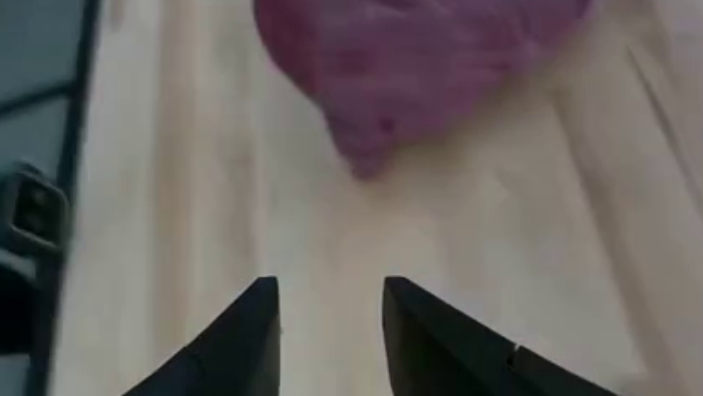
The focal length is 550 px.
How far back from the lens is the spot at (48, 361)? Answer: 323 millimetres or so.
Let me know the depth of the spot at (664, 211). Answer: Maybe 274 millimetres.
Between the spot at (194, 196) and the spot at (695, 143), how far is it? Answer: Estimated: 276 millimetres.
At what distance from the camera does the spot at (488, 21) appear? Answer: About 279 millimetres.
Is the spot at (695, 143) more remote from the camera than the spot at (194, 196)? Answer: No
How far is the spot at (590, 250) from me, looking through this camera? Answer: I'd estimate 275 millimetres.
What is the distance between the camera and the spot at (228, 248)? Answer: Maybe 328 millimetres.
